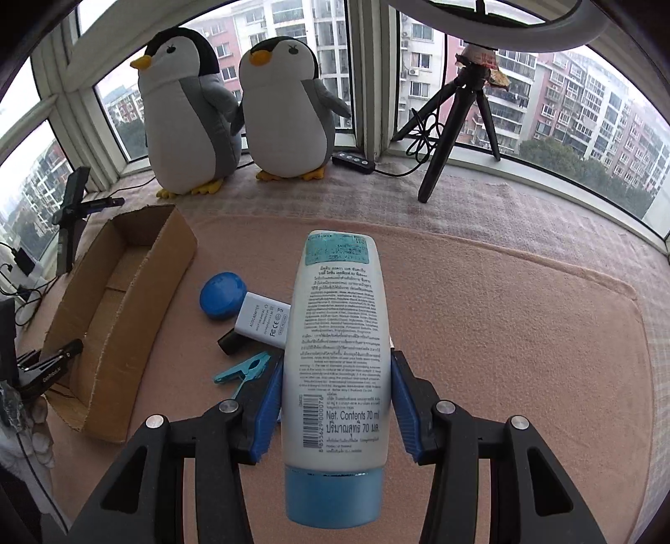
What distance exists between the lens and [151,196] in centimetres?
39.1

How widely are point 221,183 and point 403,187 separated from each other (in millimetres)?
283

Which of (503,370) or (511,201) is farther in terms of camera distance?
(511,201)

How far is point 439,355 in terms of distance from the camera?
0.656ft

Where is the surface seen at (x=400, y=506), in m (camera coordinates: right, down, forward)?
(0.048, 0.160, 0.138)

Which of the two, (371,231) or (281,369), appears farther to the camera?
(371,231)

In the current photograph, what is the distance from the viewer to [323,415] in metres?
0.087

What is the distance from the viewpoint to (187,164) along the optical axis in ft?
1.044

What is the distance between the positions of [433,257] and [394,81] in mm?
261

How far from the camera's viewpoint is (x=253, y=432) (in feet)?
0.218

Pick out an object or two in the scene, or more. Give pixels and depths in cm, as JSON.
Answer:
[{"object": "teal clothespin", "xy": [243, 368], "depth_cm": 19.5}, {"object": "pink felt-covered counter", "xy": [503, 318], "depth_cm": 21.1}, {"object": "black tripod", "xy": [457, 126], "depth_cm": 23.6}, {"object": "white lotion tube", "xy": [337, 347], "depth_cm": 9.9}, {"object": "white power adapter", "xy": [262, 320], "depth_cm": 19.4}, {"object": "round blue case", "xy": [222, 295], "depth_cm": 23.2}]

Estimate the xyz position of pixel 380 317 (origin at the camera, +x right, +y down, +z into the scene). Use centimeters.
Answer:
(1.9, 1.2, 11.1)

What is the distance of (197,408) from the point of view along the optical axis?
0.187m

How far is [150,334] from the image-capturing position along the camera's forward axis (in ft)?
0.695

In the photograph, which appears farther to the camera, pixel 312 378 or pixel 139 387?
pixel 139 387

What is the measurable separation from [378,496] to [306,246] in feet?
0.397

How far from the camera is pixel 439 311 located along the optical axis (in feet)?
0.728

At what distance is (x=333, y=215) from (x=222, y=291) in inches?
6.15
